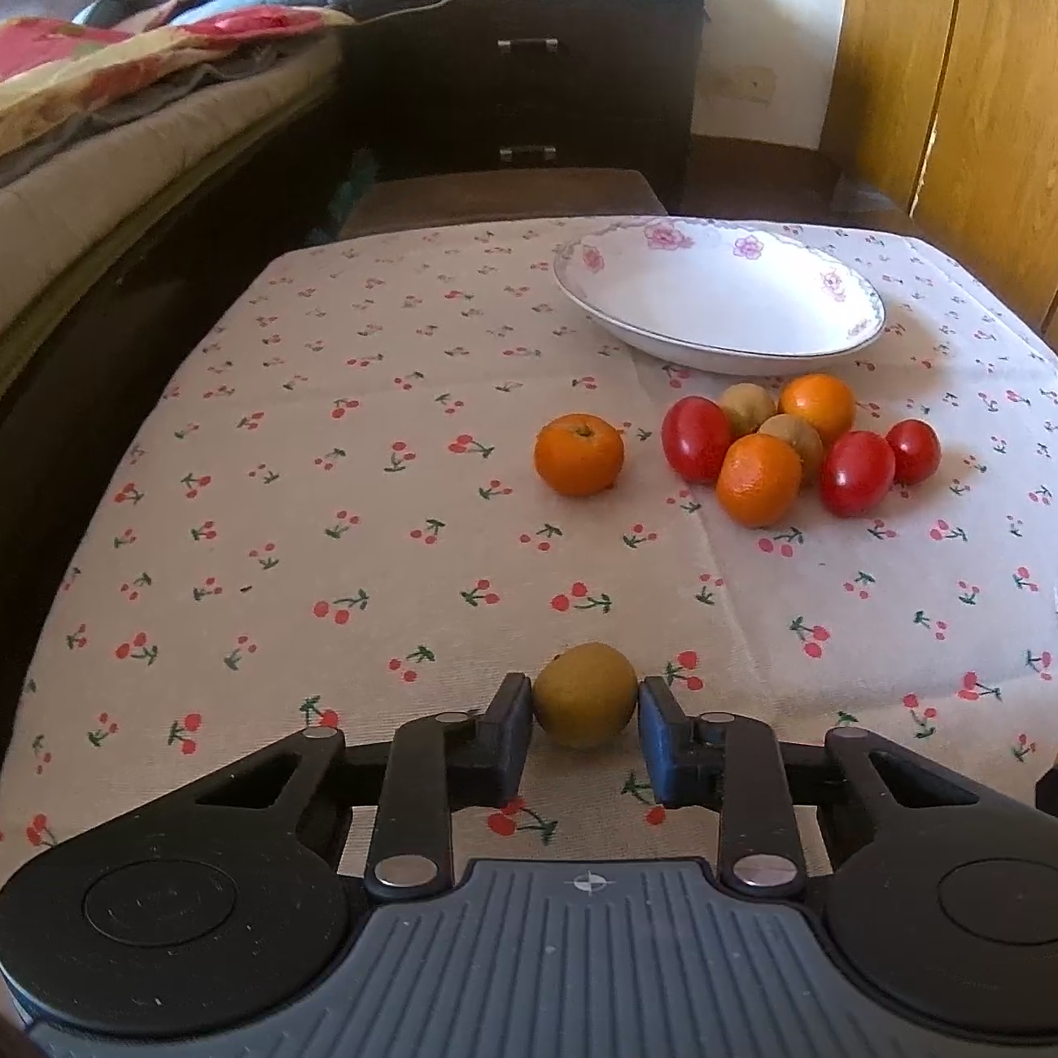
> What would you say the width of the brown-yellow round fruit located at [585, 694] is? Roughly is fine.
3 cm.
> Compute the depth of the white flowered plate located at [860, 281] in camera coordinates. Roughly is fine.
32 cm.
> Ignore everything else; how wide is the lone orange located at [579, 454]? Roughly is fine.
3 cm.
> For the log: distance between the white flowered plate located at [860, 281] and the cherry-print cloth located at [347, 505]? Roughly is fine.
31 cm.
